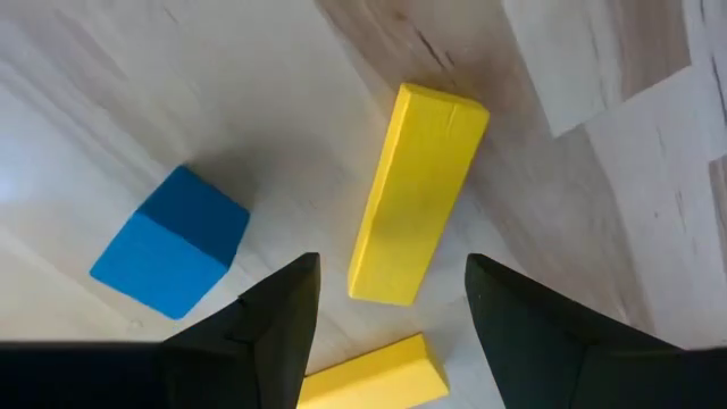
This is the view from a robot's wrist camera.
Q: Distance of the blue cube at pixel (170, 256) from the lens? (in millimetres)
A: 102 mm.
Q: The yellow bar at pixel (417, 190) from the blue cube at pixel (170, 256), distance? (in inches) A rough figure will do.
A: 3 in.
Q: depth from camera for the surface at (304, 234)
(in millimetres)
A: 133 mm.
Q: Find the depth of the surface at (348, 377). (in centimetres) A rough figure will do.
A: 16 cm.
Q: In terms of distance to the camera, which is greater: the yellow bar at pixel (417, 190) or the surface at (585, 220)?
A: The surface at (585, 220).
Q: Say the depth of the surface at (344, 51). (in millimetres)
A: 104 mm.
